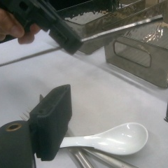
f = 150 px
1. Give me the depth of the spot at (61, 23).
About 195 mm
2. Give me the depth of the glossy white ceramic soup spoon at pixel (111, 139).
About 192 mm
3. Give me the depth of the spot at (120, 160).
About 175 mm
4. Give me the depth of the spot at (63, 38).
About 199 mm
5. Give me the depth of the spot at (51, 119).
About 70 mm
6. Give me the depth of the spot at (3, 36).
About 234 mm
